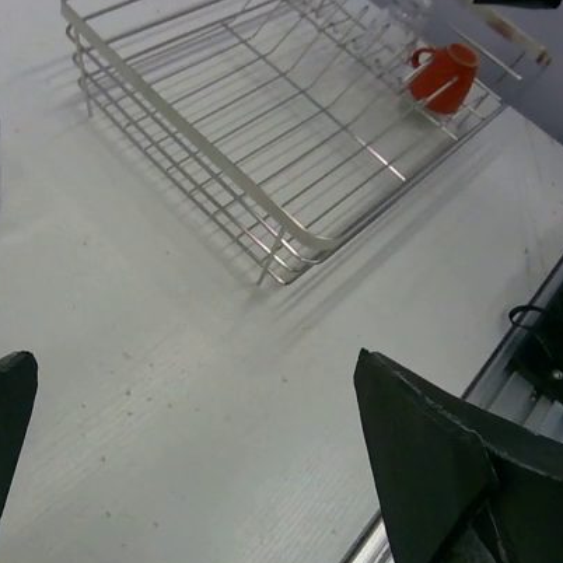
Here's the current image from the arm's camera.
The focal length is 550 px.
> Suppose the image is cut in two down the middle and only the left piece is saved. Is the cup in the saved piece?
No
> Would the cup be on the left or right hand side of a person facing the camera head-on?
Left
